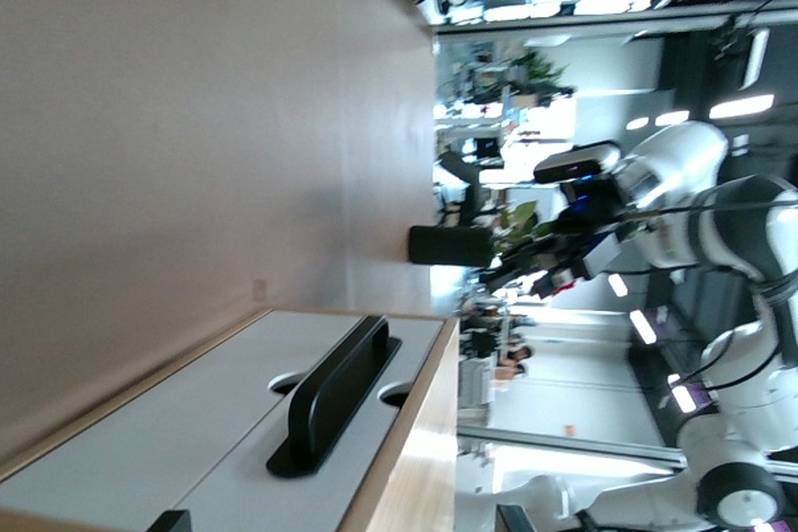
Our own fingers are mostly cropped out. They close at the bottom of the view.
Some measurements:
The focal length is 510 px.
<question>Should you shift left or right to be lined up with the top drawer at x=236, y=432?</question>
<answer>I'd say left.</answer>
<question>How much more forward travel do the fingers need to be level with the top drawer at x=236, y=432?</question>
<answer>Still 146 mm.</answer>
